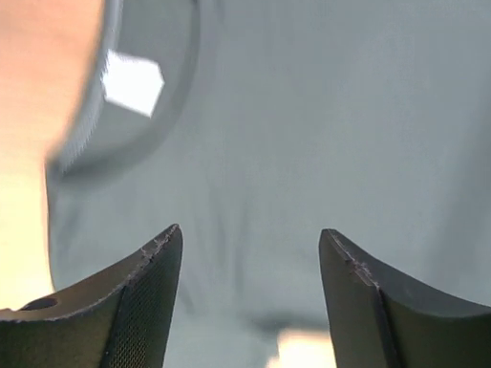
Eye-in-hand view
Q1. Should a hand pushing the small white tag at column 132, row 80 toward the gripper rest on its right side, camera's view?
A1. no

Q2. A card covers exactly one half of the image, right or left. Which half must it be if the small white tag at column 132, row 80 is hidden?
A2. left

